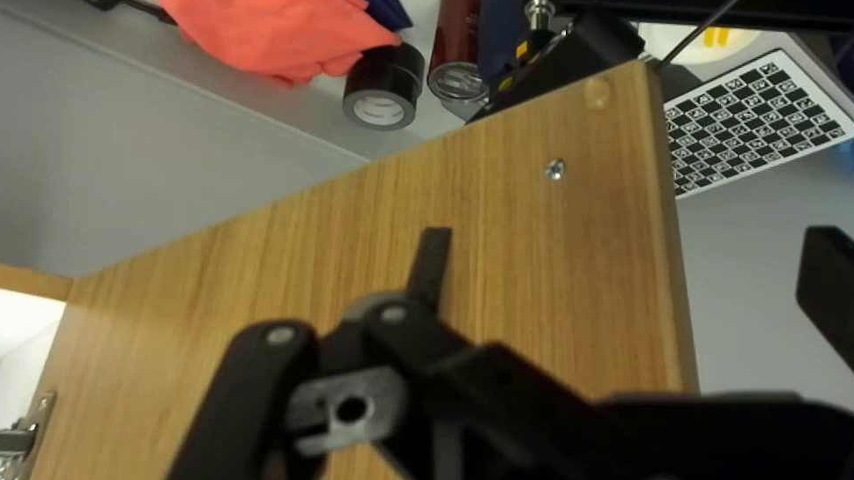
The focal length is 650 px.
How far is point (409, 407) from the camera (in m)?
0.11
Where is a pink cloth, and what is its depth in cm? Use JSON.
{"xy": [256, 0], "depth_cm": 85.7}
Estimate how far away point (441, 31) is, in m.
0.89
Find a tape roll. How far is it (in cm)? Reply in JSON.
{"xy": [385, 75], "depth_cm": 98.8}
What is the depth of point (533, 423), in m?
0.08
